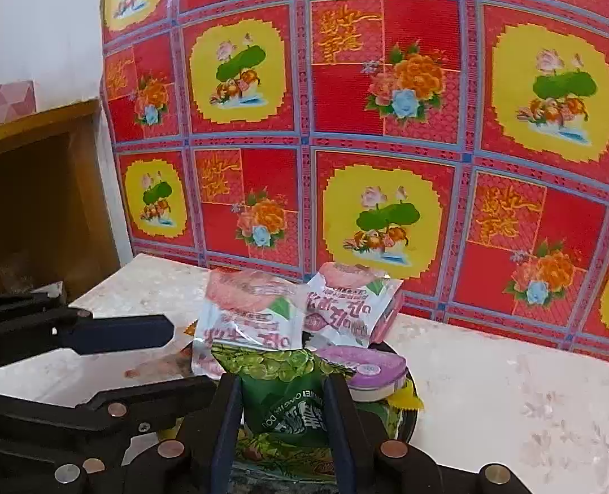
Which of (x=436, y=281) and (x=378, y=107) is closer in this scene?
(x=378, y=107)

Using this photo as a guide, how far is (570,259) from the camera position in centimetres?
24.9

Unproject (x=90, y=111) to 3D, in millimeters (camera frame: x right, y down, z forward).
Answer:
(-298, -206, 403)

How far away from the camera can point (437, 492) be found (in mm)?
57

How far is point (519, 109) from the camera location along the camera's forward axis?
227 mm

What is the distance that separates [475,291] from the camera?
11.98 inches

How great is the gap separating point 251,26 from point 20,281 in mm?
734

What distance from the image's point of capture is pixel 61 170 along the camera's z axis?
431 millimetres

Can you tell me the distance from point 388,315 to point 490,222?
0.12m

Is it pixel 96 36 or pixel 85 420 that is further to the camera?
pixel 96 36

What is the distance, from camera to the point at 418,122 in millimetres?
270

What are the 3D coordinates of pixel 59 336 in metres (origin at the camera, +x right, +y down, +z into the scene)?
(-0.117, 0.039, 0.131)

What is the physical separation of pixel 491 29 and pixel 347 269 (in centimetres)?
24.1

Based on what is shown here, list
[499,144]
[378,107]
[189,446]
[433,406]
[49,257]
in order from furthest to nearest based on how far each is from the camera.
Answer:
[49,257], [378,107], [499,144], [433,406], [189,446]

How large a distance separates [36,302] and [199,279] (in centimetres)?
24.9

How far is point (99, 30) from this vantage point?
0.36 meters

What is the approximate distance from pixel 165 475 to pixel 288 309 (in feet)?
0.52

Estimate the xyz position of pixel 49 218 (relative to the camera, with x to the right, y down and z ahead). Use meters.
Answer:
(-0.453, -0.068, 0.503)

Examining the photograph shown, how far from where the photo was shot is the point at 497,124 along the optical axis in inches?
9.49

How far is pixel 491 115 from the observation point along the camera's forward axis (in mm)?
240

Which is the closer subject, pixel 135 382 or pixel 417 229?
pixel 135 382

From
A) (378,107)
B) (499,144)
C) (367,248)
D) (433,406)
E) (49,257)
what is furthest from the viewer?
(49,257)

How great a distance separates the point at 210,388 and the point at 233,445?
0.05 metres
